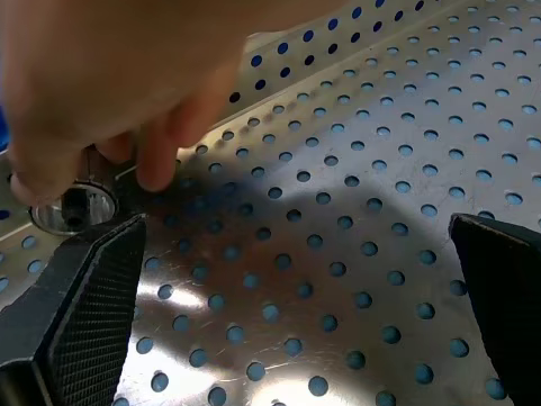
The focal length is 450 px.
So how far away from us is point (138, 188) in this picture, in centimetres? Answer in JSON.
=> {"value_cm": 19.5}
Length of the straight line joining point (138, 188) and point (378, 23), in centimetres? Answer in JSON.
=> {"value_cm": 15.1}
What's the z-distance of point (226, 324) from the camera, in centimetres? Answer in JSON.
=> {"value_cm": 15.8}
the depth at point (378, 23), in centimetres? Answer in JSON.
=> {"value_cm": 23.1}
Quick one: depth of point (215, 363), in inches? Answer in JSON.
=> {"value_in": 5.9}
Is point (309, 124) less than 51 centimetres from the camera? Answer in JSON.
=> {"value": true}
